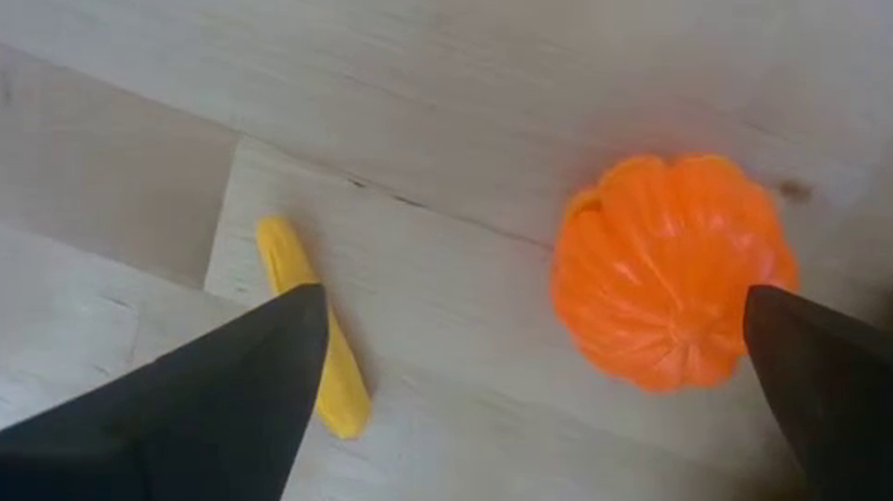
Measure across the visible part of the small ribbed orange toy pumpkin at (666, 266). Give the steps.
Actual size ≈ 5.1 cm
Opposite edges: (592, 361), (741, 171)
Size in the image = √((741 − 592)² + (361 − 171)²) = 241 px
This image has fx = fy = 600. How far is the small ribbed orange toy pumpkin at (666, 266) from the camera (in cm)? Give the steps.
Distance from the camera = focal length × actual size / size in the image = 600 × 5.1 / 241 = 12.7 cm
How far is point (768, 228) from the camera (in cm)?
12.1
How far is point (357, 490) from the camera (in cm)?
17.9
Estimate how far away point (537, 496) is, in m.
0.174
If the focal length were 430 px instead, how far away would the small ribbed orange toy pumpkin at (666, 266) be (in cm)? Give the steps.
Distance from the camera = focal length × actual size / size in the image = 430 × 5.1 / 241 = 9.1 cm
